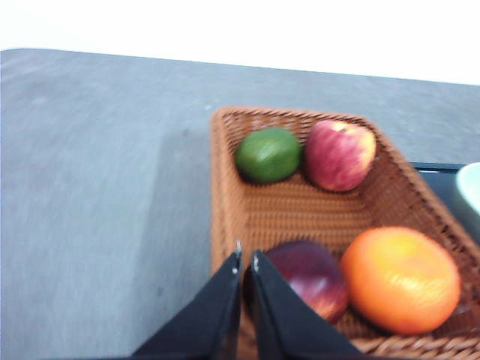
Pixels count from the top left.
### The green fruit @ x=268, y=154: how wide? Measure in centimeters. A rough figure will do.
7 centimeters

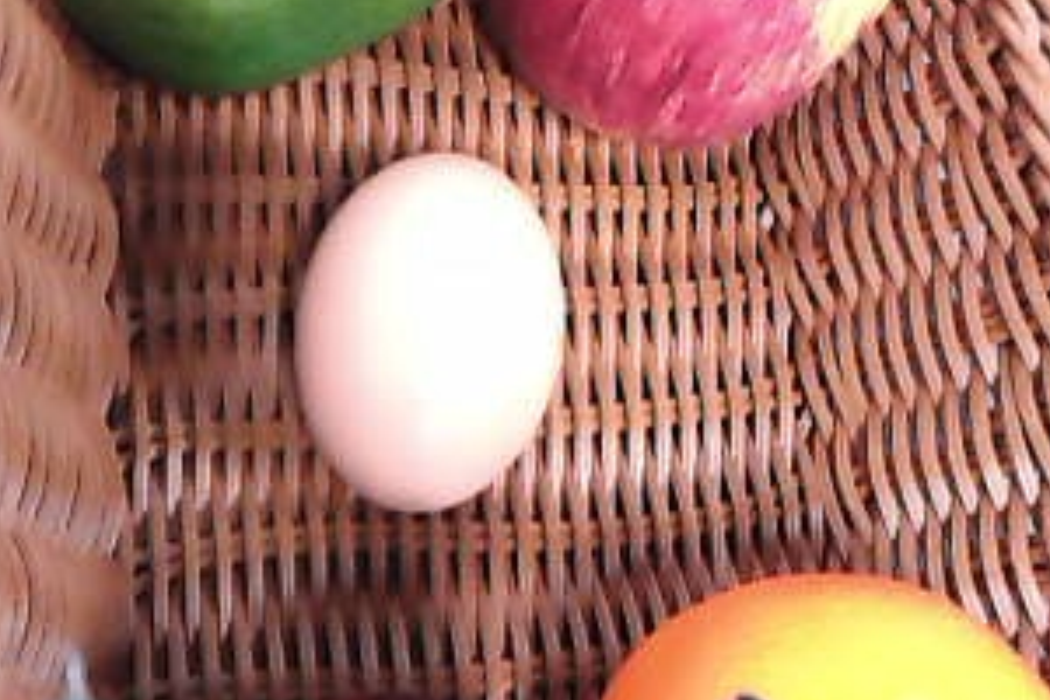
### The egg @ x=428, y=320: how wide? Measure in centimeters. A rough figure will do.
4 centimeters

